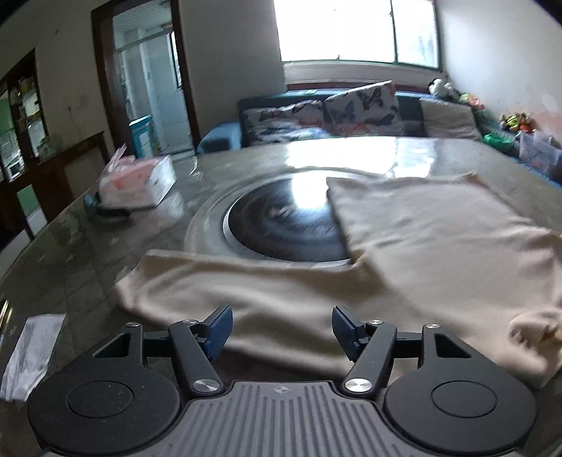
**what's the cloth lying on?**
a dark, glossy tabletop

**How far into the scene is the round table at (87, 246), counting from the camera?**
0.322 m

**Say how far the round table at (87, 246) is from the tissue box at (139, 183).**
0.133 m

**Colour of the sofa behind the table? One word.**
Blue

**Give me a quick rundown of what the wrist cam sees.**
A dark, shiny table with a light-coloured cloth or garment spread across it, and a black two-jaw gripper at the bottom edge. A pink and white box sits on the left side of the table. Behind the table there's a blue sofa with cushions under a bright window.

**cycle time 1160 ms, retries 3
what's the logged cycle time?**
1160 ms

